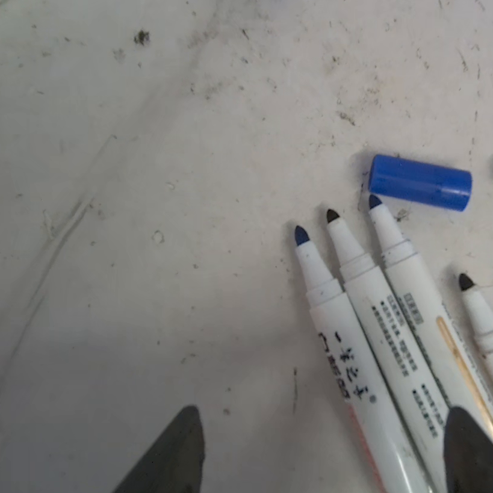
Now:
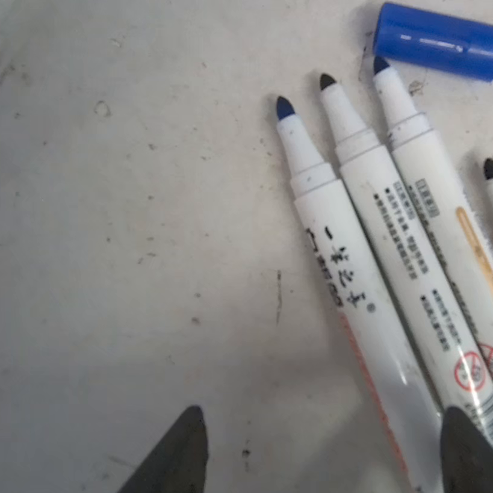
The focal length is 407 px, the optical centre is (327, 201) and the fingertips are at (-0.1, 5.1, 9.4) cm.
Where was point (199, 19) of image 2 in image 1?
[234, 165]
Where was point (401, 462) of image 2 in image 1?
out of view
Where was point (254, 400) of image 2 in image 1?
[274, 481]
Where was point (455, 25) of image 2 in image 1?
[430, 171]
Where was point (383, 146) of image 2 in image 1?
[377, 267]
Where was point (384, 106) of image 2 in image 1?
[378, 234]
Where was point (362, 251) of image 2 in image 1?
[364, 352]
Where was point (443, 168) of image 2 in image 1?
[425, 284]
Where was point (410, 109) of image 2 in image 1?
[398, 237]
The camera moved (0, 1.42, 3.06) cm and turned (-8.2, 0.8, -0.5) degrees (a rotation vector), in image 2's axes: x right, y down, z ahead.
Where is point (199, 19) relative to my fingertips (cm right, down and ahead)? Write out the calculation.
Match in image 1: (234, 165)
Lens distortion: small, but non-square pixels can throw off triangulation
Depth: about 11.4 cm
Right of the camera: about -3.6 cm
Down from the camera: about -4.8 cm
Offset = (right, down, depth) - fingertips = (-3.6, -4.8, 11.4) - (-0.1, 5.1, 9.4) = (-3.5, -9.9, 2.0) cm
Between the fingers? no
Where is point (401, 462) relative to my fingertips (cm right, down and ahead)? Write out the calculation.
Match in image 1: out of view, so can't triangulate
Depth: about 10.4 cm
Right of the camera: about 1.9 cm
Down from the camera: about 6.3 cm
Offset = (right, down, depth) - fingertips = (1.9, 6.3, 10.4) - (-0.1, 5.1, 9.4) = (2.0, 1.2, 1.0) cm
Between the fingers? maybe
